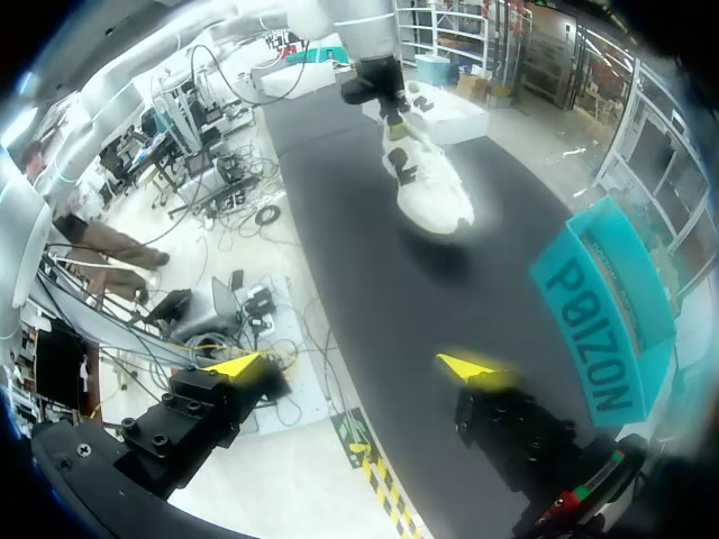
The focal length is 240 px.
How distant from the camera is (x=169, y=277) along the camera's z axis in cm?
152.2

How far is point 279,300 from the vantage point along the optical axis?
117.6 centimetres

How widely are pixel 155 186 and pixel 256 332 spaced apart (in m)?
3.049

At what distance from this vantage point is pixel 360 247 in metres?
0.471

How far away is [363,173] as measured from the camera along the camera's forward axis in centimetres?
58.4

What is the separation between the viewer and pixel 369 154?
627 mm

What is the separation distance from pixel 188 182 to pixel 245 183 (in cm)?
54.3

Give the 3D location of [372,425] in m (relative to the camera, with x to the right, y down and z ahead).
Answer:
(0.032, 0.239, 0.312)

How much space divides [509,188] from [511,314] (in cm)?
36.3

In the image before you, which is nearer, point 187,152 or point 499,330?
point 499,330

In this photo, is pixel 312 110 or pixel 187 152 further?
pixel 187 152

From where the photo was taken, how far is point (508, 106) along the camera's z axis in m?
2.330

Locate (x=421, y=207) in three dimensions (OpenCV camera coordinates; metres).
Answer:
(0.116, -0.106, 0.373)

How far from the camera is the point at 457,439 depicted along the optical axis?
276mm

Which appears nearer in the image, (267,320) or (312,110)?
(312,110)

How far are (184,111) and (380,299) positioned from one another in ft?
7.435

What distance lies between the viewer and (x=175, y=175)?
7.702 feet

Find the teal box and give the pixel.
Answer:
(608, 325)

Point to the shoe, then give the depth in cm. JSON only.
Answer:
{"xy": [428, 185], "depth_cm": 35.8}
